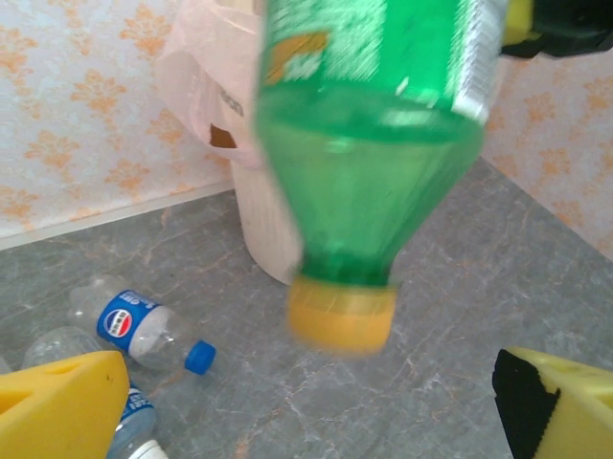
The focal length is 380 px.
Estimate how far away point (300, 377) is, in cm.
39.6
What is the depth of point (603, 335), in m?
0.45
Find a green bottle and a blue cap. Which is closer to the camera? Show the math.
Green bottle: pixel (374, 96), depth: about 8.4 cm
Blue cap: pixel (201, 356), depth: about 36.5 cm
Comparison: 8.4 < 36.5
Closer to the camera: green bottle
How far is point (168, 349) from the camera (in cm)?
36.4
